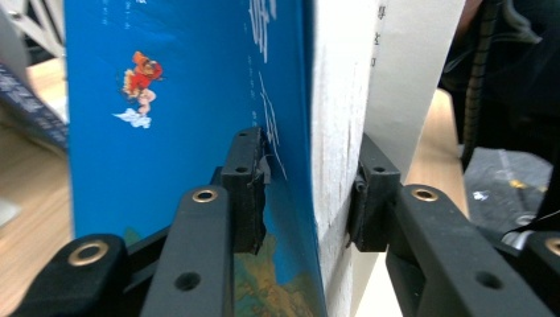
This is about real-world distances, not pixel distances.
<question>Can you estimate how far pixel column 245, row 190 is from pixel column 40, row 87?</question>
<answer>Estimated: 44.5 cm.</answer>
<question>Can you estimate how far pixel column 9, row 131 is from pixel column 317, row 181?</question>
<answer>Estimated: 38.1 cm.</answer>
<question>Can you estimate how far pixel column 23, row 229 is from pixel column 54, row 210?</question>
<answer>Estimated: 2.2 cm.</answer>
<question>Is it pixel column 9, row 131 or pixel column 317, row 181 that's closer to the camera?</question>
<answer>Pixel column 317, row 181, by the look of it.</answer>
<question>please estimate depth for pixel column 40, row 87</question>
<answer>That's 37.9 cm.</answer>
<question>Camera-to-pixel column 23, row 229 range?</question>
<answer>21.9 cm from the camera.</answer>
<question>please estimate depth for pixel column 419, row 181</question>
<answer>Approximately 29.9 cm.</answer>
<question>Tell me the distance from the viewpoint to pixel column 245, row 190.</question>
<answer>It's about 7.7 cm away.</answer>
